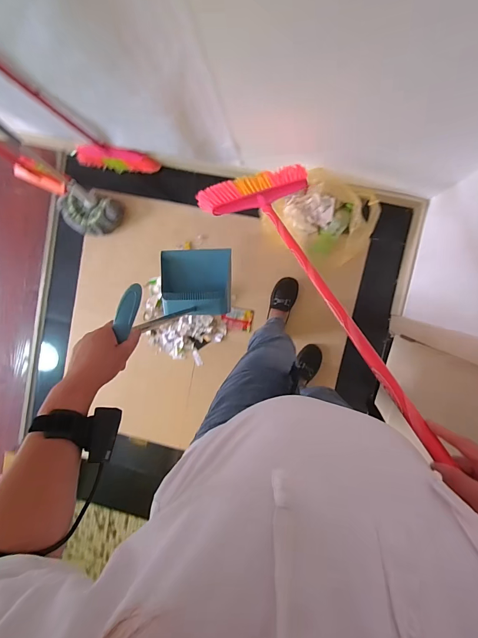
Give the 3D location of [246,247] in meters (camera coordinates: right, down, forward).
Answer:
(0.033, -0.291, 1.390)

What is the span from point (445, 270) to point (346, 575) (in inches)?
41.54

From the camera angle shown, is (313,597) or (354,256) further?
(354,256)

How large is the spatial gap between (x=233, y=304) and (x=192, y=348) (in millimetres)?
263

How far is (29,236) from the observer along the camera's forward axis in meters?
1.56

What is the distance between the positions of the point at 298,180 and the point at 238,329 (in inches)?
26.58

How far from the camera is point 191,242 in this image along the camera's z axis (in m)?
1.41

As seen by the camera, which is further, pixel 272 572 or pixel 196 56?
pixel 196 56

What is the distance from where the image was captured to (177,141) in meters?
1.11

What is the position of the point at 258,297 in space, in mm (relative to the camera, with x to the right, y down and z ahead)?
(80, -90, 1417)

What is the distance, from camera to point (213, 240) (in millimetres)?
1394

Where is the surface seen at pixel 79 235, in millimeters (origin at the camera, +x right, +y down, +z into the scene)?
(-682, -355, 1445)

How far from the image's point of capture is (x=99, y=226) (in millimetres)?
1410

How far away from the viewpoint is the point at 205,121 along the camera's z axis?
0.96m

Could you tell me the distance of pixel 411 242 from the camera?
4.195 ft

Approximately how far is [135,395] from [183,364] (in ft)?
0.80

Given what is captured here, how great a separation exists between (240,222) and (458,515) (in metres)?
1.25

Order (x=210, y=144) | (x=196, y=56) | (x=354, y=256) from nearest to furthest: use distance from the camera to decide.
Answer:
1. (x=196, y=56)
2. (x=210, y=144)
3. (x=354, y=256)

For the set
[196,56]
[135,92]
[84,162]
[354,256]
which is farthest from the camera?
[84,162]

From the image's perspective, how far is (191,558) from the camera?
0.588 ft

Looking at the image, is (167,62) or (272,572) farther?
(167,62)

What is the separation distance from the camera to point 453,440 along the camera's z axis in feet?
1.46

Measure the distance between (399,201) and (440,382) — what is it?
71.4 cm
